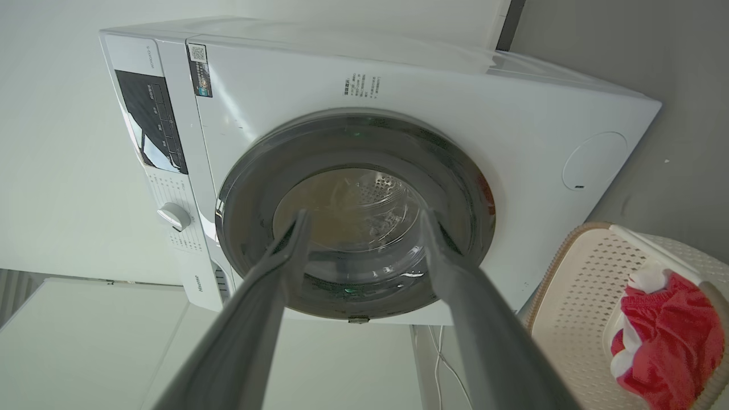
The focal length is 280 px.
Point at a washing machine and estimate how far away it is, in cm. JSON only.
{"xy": [363, 126], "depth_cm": 36.5}
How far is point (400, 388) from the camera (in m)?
1.272
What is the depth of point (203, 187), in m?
0.483
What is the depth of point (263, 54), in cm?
35.8
